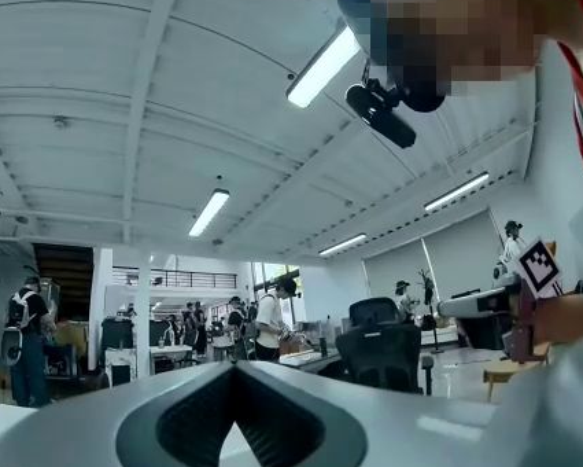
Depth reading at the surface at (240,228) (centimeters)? Roughly 367 centimeters.
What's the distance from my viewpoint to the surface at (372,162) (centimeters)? The surface at (372,162) sits about 289 centimeters away.
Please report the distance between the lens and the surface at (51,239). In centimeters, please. Roughly 208 centimeters.
